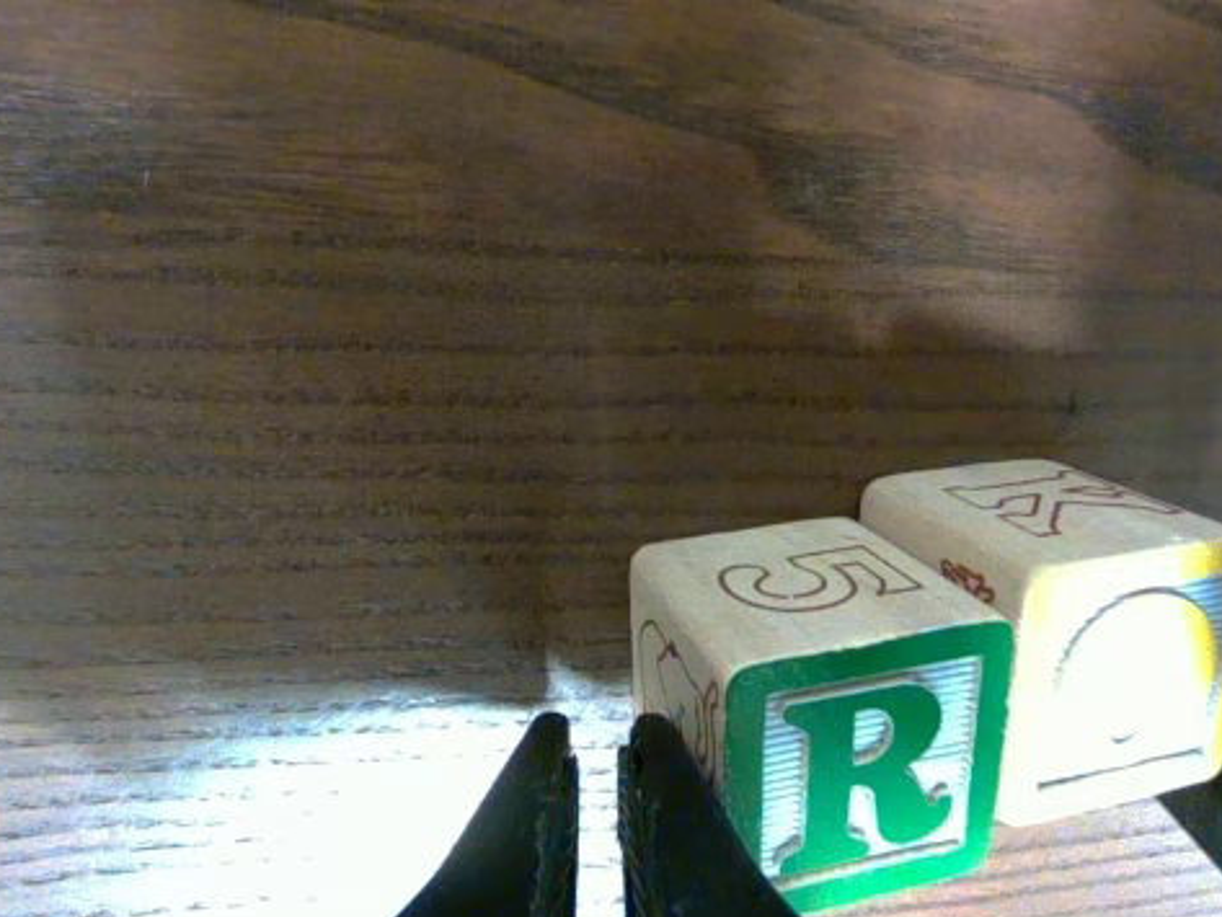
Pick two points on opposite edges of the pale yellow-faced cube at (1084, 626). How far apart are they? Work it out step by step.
Real size ≈ 4.0 cm
Edges: (1046, 460), (1124, 802)
Size in pixels = √((1124 - 1046)² + (802 - 460)²) = 351 px
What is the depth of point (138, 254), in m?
0.080
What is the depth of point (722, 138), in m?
0.091
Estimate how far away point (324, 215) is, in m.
0.083
